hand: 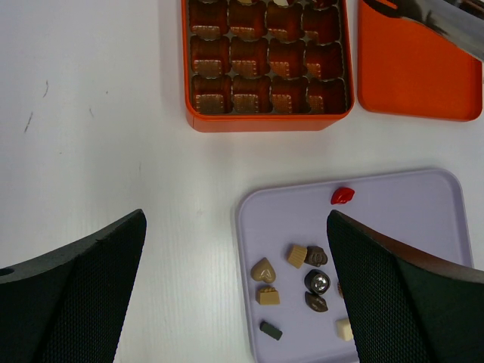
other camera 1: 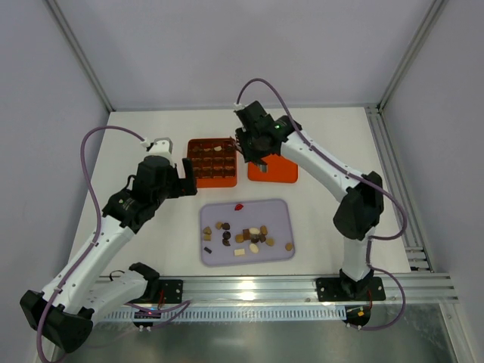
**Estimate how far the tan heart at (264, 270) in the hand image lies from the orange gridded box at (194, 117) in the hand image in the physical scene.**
18.7 centimeters

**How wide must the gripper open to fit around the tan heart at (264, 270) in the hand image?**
2.5 centimeters

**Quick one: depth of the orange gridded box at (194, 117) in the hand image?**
30.1 centimeters

